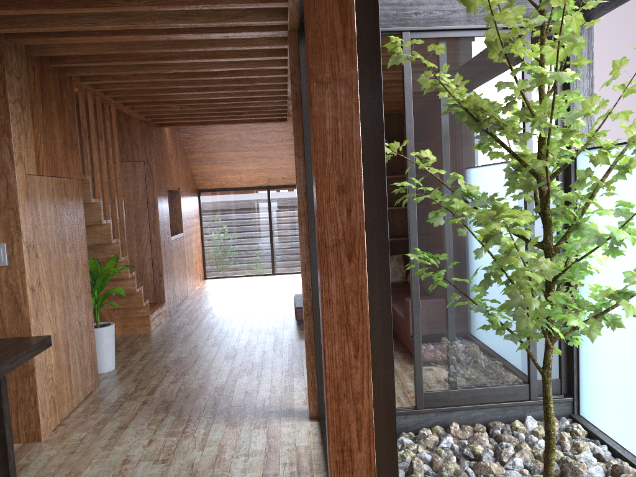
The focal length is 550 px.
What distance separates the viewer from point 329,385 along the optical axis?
46.6 inches

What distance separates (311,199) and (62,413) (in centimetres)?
211

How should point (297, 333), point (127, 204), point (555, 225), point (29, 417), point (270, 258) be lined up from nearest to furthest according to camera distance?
point (555, 225)
point (29, 417)
point (297, 333)
point (127, 204)
point (270, 258)

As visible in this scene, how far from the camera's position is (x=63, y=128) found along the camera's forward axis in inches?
149

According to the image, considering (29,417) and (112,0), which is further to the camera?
(29,417)

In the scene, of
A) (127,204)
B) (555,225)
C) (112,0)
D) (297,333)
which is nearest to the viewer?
(555,225)

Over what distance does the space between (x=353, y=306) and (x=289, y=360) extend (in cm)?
351

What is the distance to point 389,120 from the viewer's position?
22.9 ft

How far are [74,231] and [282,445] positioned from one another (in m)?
2.12

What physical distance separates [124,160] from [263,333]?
8.74ft

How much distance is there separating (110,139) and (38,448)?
276cm

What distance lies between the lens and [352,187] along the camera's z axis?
1.15 m

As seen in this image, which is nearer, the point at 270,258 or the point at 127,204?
the point at 127,204

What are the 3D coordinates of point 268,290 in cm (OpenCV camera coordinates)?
(-86, 71, 807)

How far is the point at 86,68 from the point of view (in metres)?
3.90

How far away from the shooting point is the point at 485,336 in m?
3.40

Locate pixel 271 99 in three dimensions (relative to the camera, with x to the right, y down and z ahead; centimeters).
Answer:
(-54, -139, 538)

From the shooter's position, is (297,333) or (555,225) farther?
(297,333)

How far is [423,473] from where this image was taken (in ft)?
9.39

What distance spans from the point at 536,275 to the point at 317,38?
126 centimetres

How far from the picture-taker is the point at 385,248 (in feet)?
4.02

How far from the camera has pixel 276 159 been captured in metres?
8.82

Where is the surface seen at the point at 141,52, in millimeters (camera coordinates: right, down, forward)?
(-1155, -1180, 3435)
